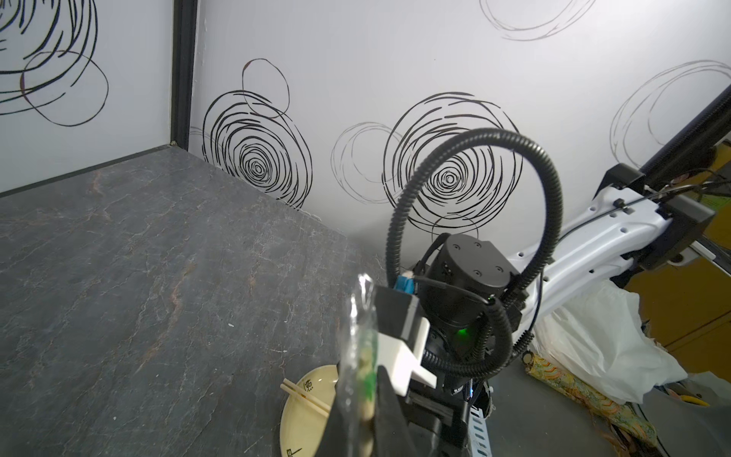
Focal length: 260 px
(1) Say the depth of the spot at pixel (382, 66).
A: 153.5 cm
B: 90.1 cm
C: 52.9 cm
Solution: C: 52.9 cm
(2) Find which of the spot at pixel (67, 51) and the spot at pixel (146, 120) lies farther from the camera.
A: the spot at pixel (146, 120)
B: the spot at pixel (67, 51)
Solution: A: the spot at pixel (146, 120)
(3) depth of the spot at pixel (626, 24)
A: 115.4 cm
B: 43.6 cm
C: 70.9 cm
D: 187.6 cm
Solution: B: 43.6 cm
